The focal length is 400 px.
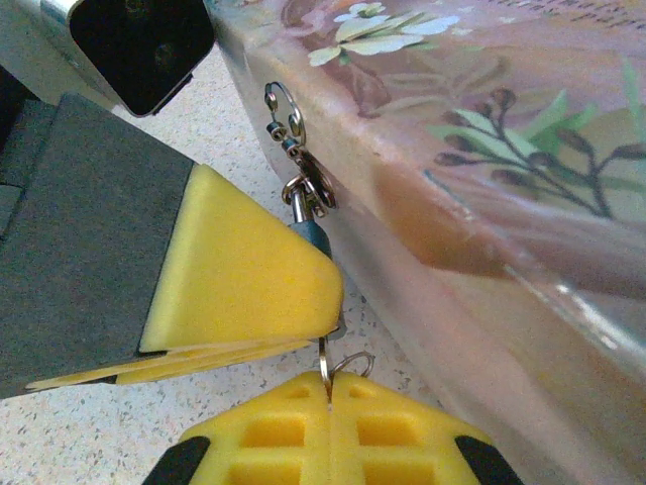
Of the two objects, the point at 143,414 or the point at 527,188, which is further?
the point at 143,414

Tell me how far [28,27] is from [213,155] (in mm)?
214

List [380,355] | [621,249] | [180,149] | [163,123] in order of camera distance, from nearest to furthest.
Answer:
[621,249] < [380,355] < [180,149] < [163,123]

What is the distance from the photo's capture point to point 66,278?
69mm

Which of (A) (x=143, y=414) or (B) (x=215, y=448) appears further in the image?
(A) (x=143, y=414)

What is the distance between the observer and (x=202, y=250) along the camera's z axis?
0.071m

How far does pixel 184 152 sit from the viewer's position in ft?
1.147

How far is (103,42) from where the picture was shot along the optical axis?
4.31 inches

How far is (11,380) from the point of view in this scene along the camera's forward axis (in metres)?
0.065

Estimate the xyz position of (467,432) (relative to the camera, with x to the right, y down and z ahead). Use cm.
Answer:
(2.3, 3.0, 6.4)

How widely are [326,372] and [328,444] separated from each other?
2.7 cm

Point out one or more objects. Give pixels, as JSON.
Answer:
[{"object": "small split ring", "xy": [353, 364]}, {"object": "padlock", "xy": [312, 238]}, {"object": "thin silvery key", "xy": [323, 362]}]

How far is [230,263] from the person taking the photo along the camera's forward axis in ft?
0.242

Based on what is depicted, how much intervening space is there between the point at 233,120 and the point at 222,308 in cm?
30.3

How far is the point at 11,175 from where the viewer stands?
3.03 inches

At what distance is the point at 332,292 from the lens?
8.6 centimetres

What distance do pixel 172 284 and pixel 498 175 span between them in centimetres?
5.4

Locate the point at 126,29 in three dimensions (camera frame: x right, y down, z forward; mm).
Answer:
(-57, -63, 113)
